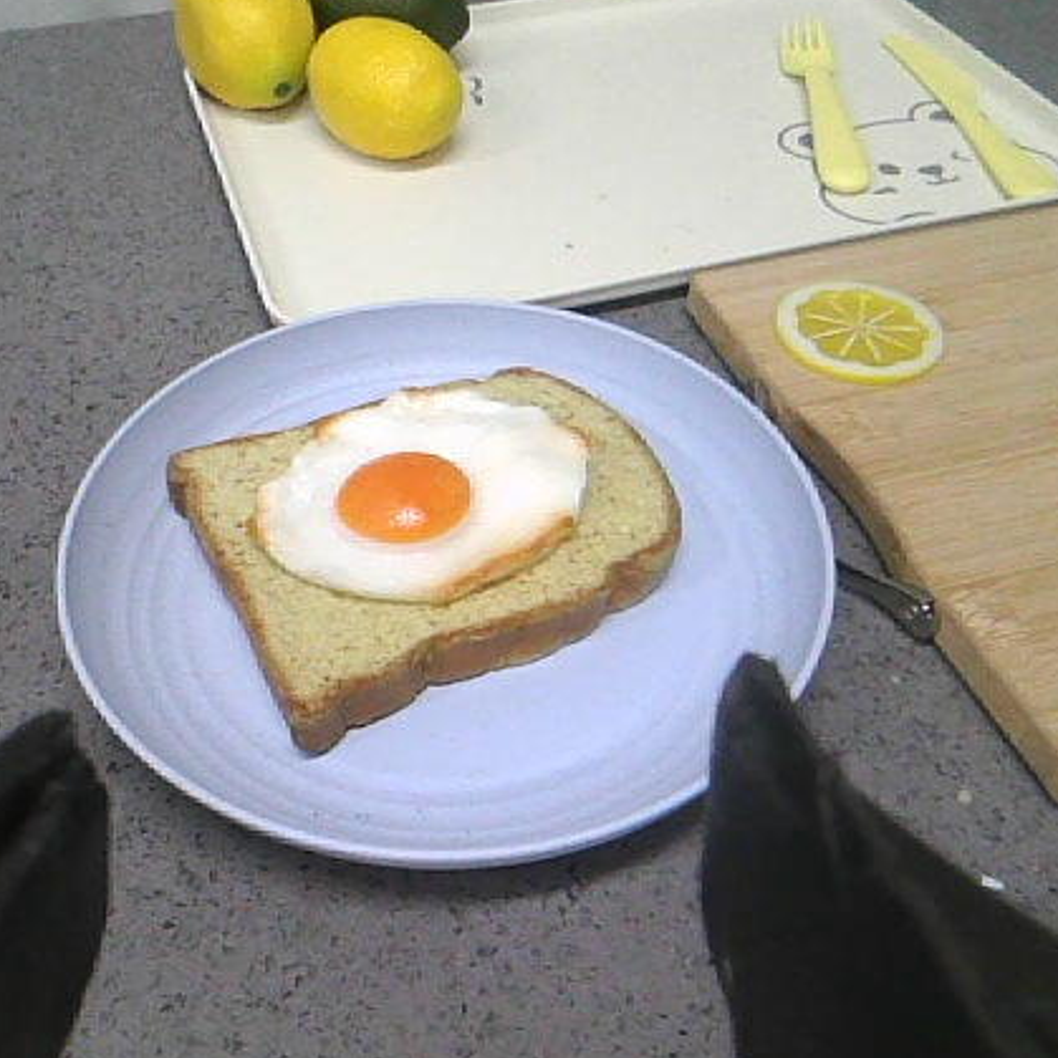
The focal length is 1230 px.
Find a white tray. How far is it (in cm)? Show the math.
Position in the image: (622, 157)
Edges: (235, 219), (983, 57)
Size in pixels = sqrt((983 - 235)^2 + (219 - 57)^2) = 765 px
True size: about 37.9 cm
Depth = focal length * true size / size in pixels = 1230 * 37.9 / 765 = 60.9 cm
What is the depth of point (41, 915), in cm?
9.4
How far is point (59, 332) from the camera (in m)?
0.49
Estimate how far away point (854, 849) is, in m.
0.09
